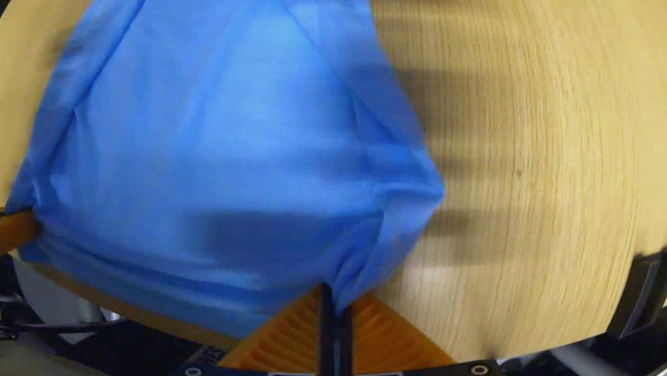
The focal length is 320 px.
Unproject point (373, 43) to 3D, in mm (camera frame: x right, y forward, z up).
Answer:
(21, 146, 86)

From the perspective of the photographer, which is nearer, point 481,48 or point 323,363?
point 323,363

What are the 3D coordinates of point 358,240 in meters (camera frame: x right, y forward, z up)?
(0.012, 0.144, -0.028)

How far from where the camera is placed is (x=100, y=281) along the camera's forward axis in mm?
161

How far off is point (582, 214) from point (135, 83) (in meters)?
0.291

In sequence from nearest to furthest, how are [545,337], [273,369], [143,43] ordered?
[273,369]
[545,337]
[143,43]

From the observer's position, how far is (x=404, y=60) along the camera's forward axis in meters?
0.153

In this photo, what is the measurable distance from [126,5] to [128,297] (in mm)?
240

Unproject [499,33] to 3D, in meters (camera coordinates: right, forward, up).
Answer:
(0.102, 0.146, 0.103)

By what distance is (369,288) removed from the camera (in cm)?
13.8

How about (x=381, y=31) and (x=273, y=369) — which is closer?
(x=273, y=369)

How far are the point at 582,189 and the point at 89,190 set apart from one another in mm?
309

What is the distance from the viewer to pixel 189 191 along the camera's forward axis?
0.154 meters

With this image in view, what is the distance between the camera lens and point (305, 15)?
0.149m

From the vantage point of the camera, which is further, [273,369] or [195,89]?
[195,89]

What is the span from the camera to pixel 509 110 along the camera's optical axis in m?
0.145

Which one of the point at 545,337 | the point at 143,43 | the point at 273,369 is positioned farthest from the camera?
the point at 143,43

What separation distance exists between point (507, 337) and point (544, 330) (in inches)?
1.06

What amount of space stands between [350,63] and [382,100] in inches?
1.12

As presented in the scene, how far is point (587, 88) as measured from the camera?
0.138 m

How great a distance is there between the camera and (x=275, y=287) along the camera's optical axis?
0.149 m

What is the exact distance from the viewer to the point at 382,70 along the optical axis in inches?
5.72
